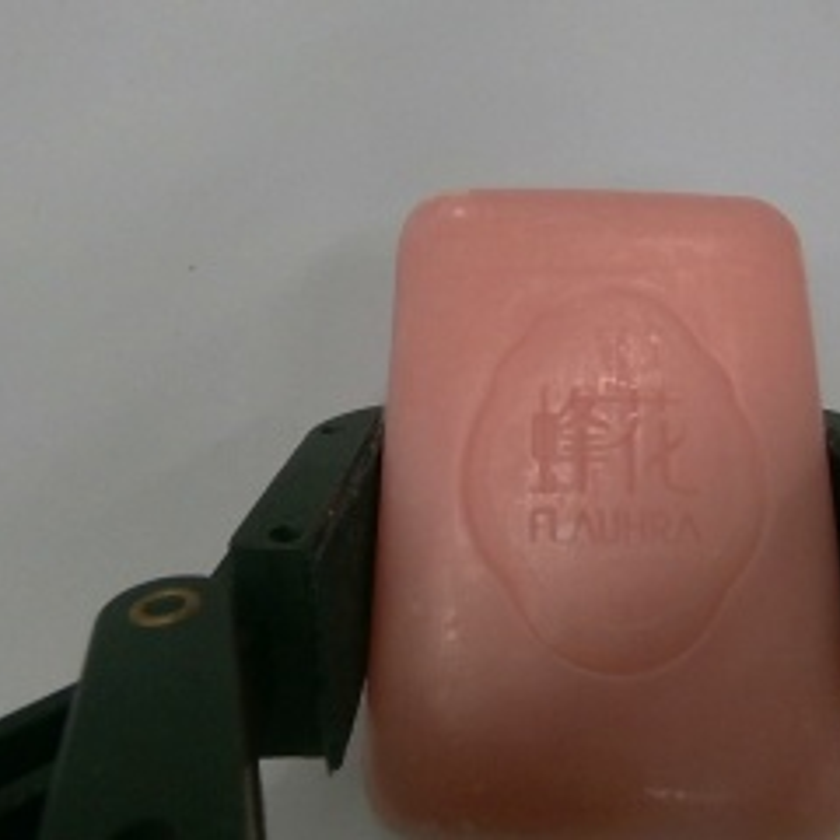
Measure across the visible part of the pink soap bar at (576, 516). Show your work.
Real size ≈ 4.8 cm
Endpoints: (383, 516), (831, 516)
Size in the image = 831 − 383 = 448 px
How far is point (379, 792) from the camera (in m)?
0.07
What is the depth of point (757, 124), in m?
0.14
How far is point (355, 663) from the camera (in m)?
0.08
